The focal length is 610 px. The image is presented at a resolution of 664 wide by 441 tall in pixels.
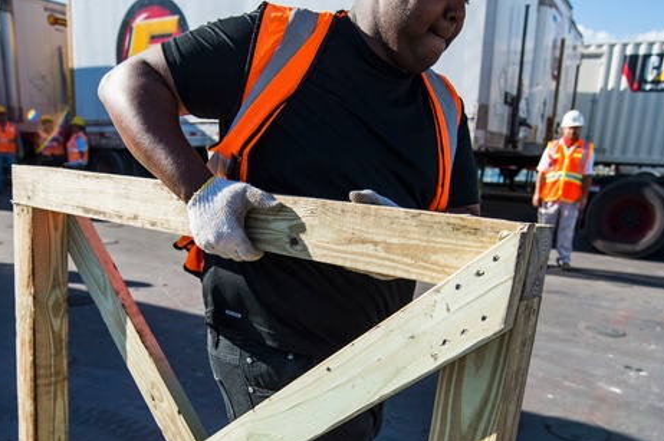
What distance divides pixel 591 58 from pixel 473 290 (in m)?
13.6

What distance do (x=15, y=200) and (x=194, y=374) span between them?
7.59 ft

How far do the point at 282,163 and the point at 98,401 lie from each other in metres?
2.51

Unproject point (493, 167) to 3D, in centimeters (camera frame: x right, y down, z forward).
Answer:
(296, -91, 1157)

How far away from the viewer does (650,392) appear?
3853mm

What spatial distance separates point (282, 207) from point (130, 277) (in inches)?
204

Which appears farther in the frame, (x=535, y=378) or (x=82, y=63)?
(x=82, y=63)

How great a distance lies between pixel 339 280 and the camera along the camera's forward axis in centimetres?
142

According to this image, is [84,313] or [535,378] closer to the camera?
[535,378]

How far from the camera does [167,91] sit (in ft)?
4.75

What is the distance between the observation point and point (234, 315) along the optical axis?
1.46 m

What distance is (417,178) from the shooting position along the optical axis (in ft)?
4.99

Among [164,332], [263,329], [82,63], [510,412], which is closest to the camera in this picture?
[510,412]

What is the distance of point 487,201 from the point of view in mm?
11991

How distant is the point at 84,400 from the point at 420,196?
8.64 ft

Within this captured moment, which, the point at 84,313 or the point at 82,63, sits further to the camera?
the point at 82,63

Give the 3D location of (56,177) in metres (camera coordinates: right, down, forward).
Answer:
(-0.73, -0.11, 1.60)

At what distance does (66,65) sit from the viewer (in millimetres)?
14262

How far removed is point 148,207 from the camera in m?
1.39

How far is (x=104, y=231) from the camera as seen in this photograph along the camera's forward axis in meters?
8.44

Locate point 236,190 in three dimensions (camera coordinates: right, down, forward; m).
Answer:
(-0.18, -0.05, 1.16)

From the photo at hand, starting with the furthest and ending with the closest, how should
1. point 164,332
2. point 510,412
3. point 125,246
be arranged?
point 125,246 → point 164,332 → point 510,412

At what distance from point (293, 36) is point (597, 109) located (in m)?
12.7
